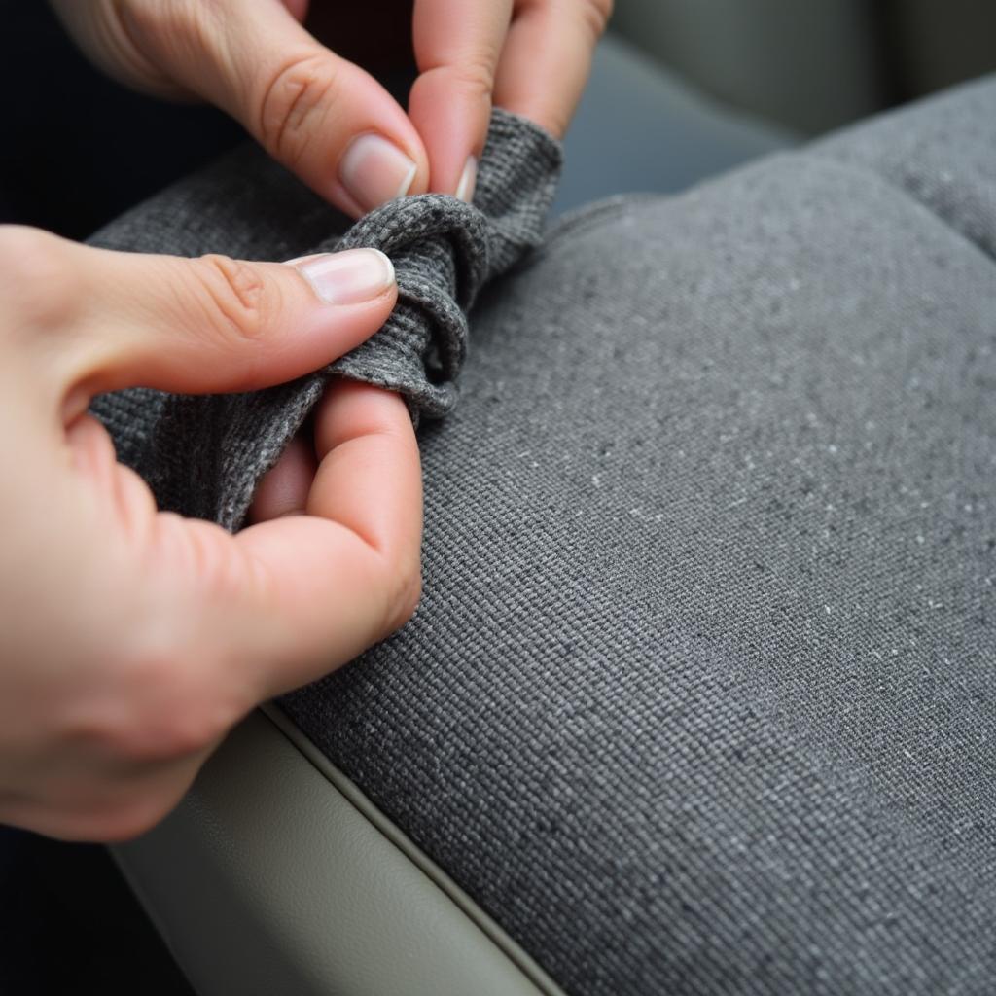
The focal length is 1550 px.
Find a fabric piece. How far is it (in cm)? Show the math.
Pixel: (395, 357)
Edge pixels: (120, 448), (557, 146)
Span in the image = sqrt((557 - 120)**2 + (448 - 146)**2) = 531 px
Physical span ~ 11.0 cm
Distance = focal length * physical span / span in the image = 1550 * 11.0 / 531 = 32.1 cm
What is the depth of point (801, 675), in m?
0.30
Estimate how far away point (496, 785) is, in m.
0.29
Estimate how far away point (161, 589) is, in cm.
25.9
